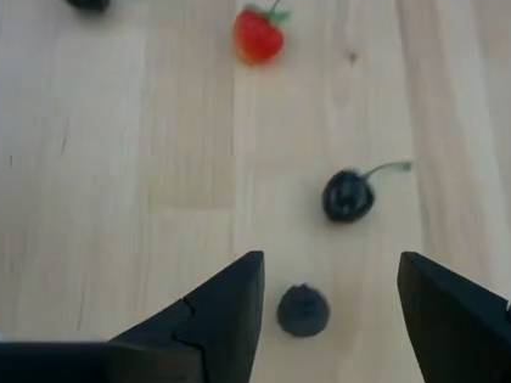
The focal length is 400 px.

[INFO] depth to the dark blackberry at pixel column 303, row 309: 6.7 in
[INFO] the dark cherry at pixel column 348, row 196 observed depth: 7.0 in
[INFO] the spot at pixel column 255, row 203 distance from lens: 7.8 in
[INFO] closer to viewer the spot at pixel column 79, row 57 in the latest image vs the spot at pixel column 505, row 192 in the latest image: the spot at pixel column 505, row 192 in the latest image
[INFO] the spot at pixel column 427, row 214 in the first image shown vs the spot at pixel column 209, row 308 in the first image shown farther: the spot at pixel column 427, row 214 in the first image shown
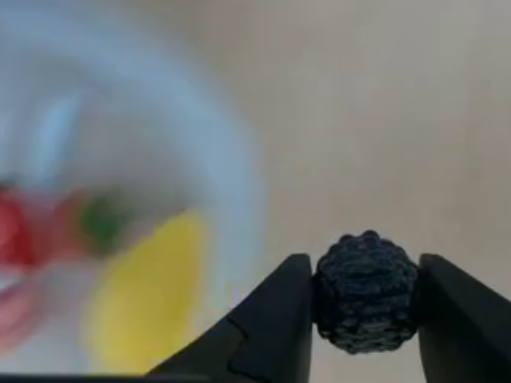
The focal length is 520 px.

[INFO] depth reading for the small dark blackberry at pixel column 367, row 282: 3.7 in
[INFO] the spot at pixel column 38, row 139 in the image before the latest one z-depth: 8.4 in
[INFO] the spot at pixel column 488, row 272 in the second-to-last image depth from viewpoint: 7.1 in
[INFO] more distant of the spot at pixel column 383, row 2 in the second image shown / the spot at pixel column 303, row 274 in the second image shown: the spot at pixel column 383, row 2 in the second image shown
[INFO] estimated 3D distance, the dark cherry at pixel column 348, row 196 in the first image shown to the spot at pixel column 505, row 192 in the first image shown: 3.5 in
